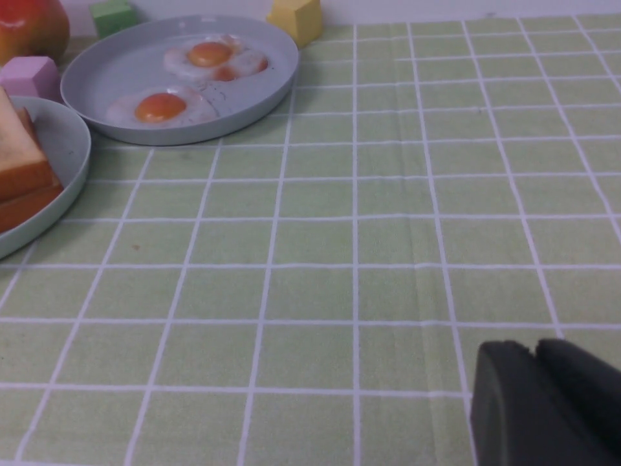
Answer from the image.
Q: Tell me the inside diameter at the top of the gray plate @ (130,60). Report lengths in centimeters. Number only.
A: 17
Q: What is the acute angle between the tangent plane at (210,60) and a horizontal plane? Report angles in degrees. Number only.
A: 7
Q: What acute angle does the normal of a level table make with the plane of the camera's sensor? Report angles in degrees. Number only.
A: 43
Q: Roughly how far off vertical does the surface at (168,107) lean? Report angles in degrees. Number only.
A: 83
